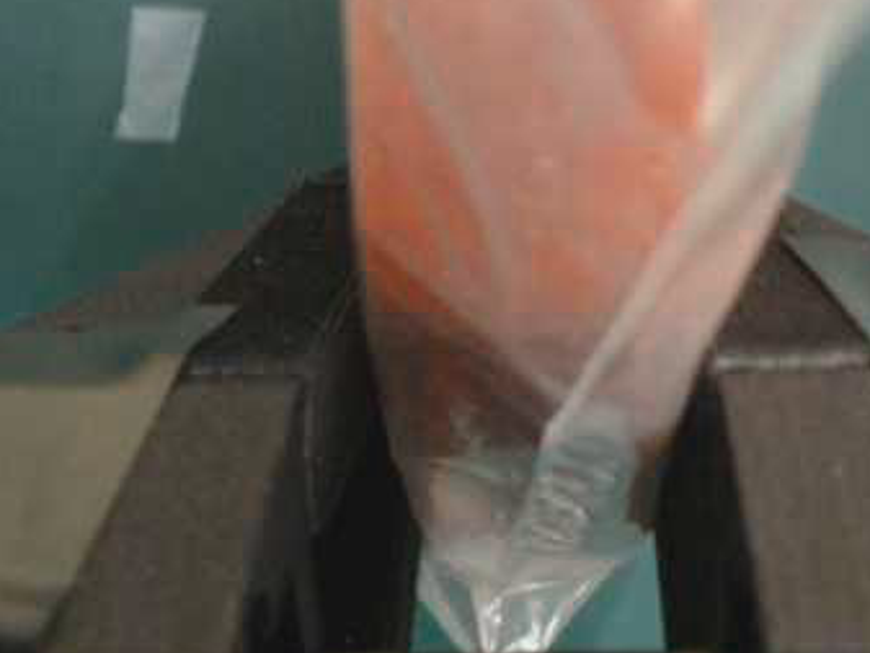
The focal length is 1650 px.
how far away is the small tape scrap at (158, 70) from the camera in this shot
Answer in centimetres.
15.6
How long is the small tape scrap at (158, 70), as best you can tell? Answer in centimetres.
1.3
